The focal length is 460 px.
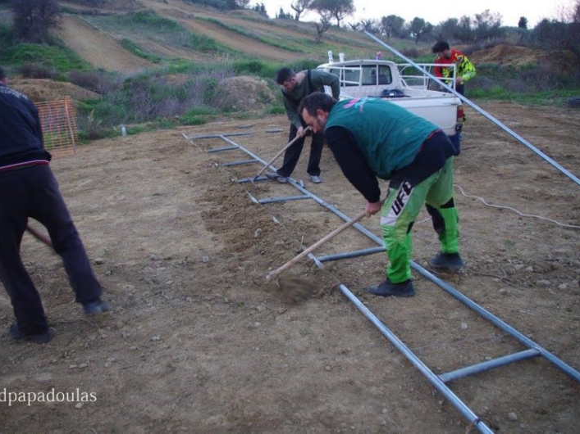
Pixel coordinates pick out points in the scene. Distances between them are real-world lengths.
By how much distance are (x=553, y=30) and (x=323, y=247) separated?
20241mm

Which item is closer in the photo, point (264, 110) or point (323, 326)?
point (323, 326)

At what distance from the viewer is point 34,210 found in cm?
321

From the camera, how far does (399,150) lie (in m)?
3.31

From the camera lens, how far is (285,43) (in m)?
37.0

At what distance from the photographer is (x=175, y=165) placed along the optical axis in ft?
26.9

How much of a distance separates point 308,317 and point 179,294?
45.7 inches

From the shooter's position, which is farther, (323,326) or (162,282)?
(162,282)

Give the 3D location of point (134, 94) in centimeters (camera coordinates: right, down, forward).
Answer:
(-514, -407, 1534)

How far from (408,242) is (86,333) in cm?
247

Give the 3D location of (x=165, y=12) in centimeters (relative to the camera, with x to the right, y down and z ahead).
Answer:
(-1059, -1738, 3931)

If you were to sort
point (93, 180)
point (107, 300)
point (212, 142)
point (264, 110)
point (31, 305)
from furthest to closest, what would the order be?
point (264, 110) > point (212, 142) > point (93, 180) > point (107, 300) > point (31, 305)

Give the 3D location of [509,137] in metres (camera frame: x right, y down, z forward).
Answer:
(4.35, -1.58, 9.20)

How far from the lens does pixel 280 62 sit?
22.9 meters

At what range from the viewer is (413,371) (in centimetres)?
283

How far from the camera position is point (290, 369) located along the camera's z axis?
9.52ft

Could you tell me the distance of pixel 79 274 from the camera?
133 inches

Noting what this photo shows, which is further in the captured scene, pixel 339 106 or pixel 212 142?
pixel 212 142

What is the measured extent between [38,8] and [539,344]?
30.0 metres

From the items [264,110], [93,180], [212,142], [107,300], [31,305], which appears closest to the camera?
[31,305]

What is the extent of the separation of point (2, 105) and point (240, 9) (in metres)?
60.8

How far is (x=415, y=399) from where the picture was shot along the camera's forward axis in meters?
2.62

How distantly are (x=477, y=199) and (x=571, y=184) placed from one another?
1506 mm
